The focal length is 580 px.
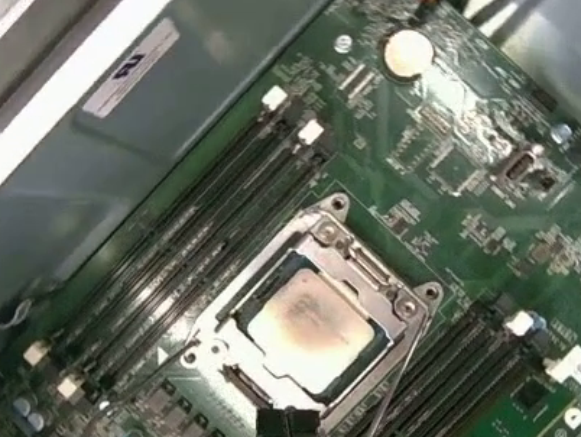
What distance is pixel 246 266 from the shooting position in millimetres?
251

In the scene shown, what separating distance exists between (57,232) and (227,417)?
0.11 m

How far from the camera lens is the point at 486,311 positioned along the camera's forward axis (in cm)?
24.2

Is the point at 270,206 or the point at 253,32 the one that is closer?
the point at 253,32

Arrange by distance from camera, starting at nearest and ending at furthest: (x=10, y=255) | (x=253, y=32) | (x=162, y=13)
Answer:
(x=162, y=13) < (x=10, y=255) < (x=253, y=32)

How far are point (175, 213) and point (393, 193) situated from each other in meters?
0.10

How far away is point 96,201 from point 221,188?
2.35 inches

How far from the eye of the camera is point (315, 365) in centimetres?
24.5

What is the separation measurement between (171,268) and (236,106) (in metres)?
0.08

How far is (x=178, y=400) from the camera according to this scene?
0.824ft

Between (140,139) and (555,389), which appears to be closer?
(140,139)

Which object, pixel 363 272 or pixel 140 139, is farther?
pixel 363 272

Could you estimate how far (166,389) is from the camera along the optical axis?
24.8 centimetres

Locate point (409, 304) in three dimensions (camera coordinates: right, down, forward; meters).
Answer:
(0.050, 0.036, 0.245)

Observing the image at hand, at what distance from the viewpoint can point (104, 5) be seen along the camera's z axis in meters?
0.10

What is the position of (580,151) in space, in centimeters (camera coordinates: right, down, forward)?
(12.3, -2.9, 25.2)

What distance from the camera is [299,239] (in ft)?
0.81

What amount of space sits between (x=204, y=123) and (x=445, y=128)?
0.342 feet

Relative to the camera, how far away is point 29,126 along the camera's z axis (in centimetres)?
10.3

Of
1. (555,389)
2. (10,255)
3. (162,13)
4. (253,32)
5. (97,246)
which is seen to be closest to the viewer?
(162,13)

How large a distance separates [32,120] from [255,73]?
0.495 feet

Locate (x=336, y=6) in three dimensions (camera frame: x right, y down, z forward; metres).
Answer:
(0.020, -0.093, 0.251)

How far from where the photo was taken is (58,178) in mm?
157
